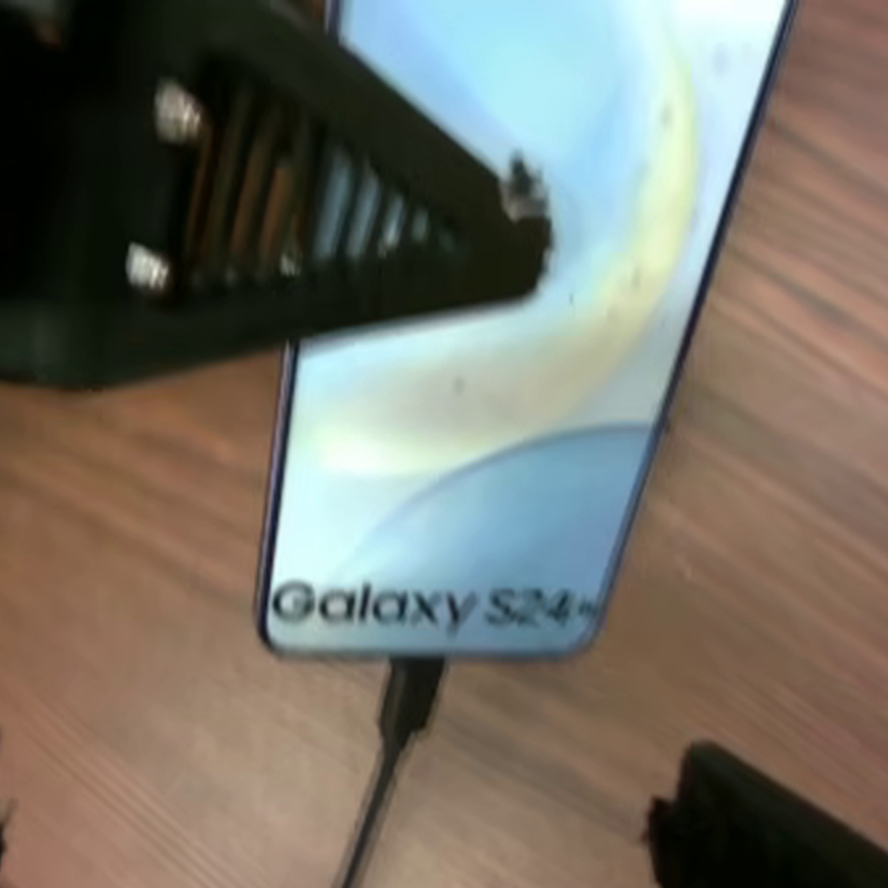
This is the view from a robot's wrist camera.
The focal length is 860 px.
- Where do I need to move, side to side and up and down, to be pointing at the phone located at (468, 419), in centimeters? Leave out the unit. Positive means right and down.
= [2.2, -1.4]
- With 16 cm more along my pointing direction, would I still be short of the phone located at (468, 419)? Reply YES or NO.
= NO.
